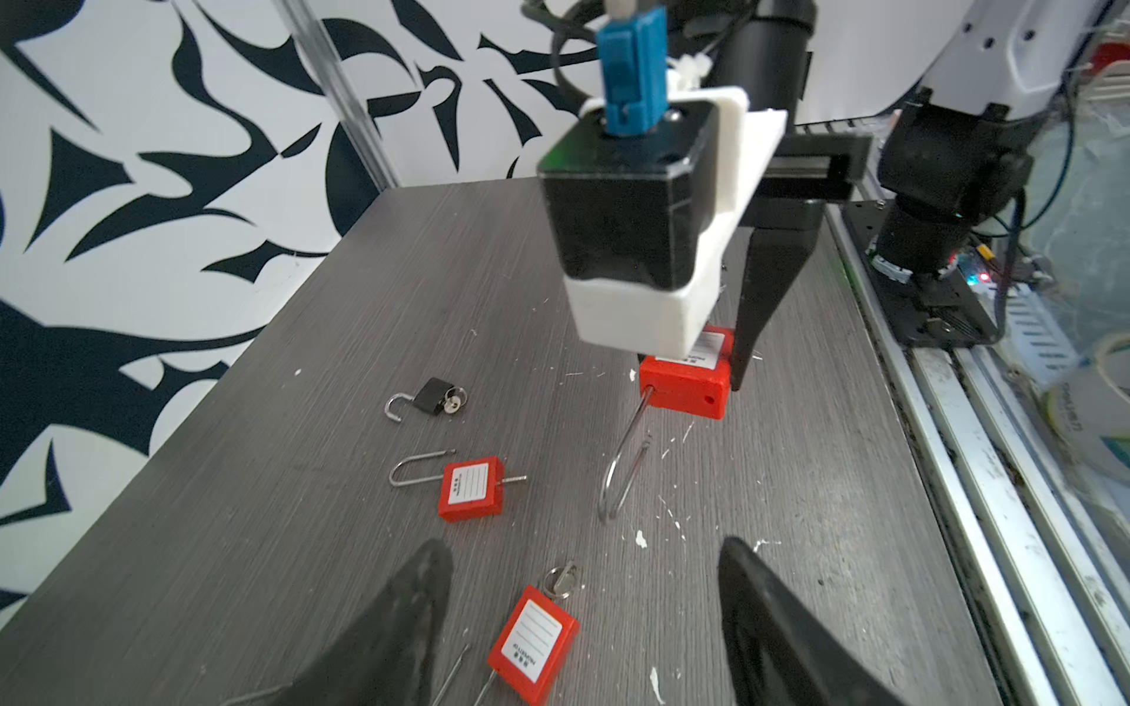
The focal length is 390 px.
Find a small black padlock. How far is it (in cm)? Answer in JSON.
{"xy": [441, 395], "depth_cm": 38.9}
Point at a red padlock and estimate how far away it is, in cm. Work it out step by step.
Position in the image: (535, 640)
Edge pixels: (503, 630), (563, 663)
Size in pixels = √((563 − 503)² + (663 − 630)²) = 68 px
Physical size ≈ 4.0 cm
Distance from the camera = focal length × physical size / size in pixels = 390 × 4.0 / 68 = 22.9 cm
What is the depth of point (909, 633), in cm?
22.9
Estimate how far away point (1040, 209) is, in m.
0.395
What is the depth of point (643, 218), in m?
0.072
